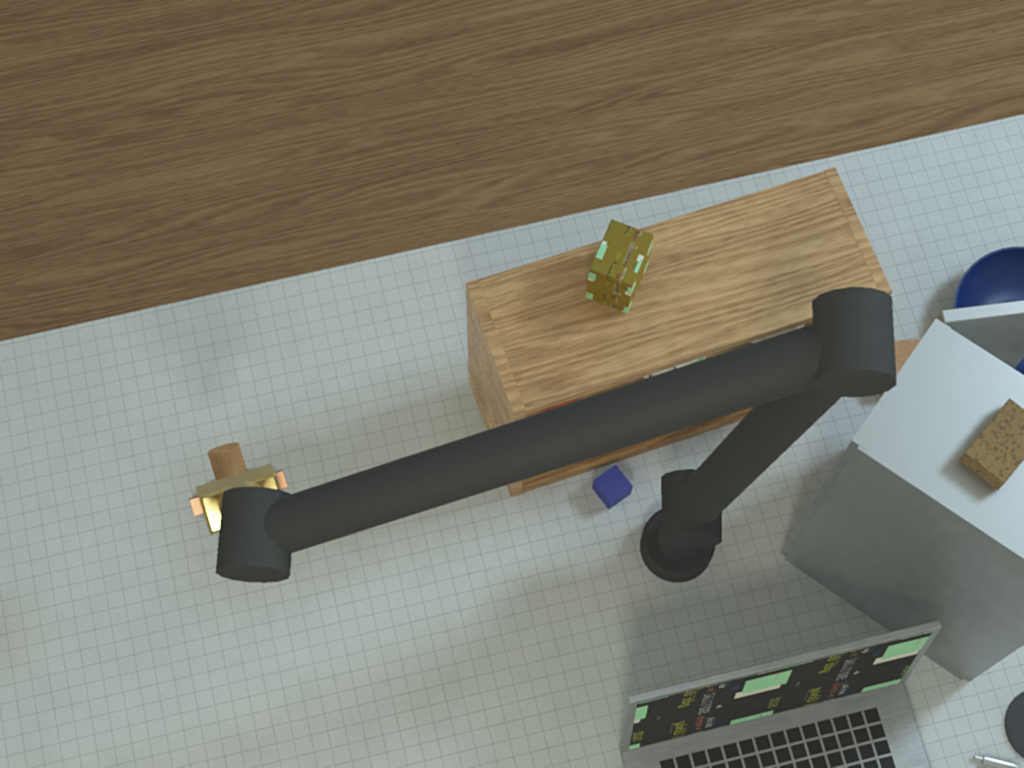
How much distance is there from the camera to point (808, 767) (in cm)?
197.4

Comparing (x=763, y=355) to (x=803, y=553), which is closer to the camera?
(x=763, y=355)

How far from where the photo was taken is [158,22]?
3.373m

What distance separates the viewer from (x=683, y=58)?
335.9 centimetres

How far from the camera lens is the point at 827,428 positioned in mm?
2129

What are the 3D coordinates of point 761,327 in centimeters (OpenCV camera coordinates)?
(26.8, -6.1, 184.0)

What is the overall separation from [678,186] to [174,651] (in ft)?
5.213

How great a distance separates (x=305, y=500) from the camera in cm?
153.3

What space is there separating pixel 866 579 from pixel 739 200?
454 millimetres

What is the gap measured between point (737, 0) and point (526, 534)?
5.527 feet

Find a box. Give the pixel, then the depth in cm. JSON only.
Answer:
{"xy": [619, 266], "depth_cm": 177.9}

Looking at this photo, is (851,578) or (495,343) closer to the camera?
(495,343)

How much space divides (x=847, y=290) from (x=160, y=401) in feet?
3.339

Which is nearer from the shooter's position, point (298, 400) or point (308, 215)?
point (298, 400)

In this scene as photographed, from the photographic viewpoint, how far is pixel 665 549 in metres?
2.014

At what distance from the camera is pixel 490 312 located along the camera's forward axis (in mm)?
1842

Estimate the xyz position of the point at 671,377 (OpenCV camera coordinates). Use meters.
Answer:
(0.135, -0.006, 1.452)

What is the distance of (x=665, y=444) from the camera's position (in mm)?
2113
